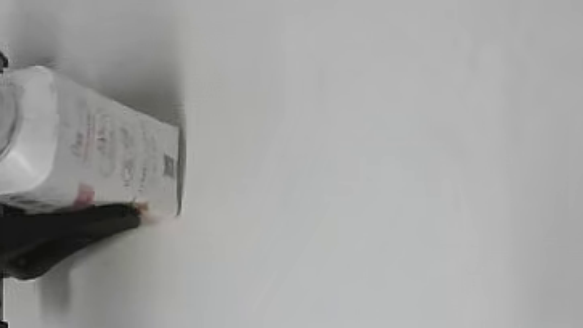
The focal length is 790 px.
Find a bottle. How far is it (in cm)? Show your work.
Position in the image: (34, 142)
Edge pixels: (49, 212), (53, 73)
Span in the image = sqrt((53 - 49)^2 + (212 - 73)^2) = 139 px
Real span: about 6.4 cm
Depth = focal length * real span / span in the image = 790 * 6.4 / 139 = 36.4 cm
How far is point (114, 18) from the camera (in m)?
0.48
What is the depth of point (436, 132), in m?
0.38
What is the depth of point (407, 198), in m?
0.39
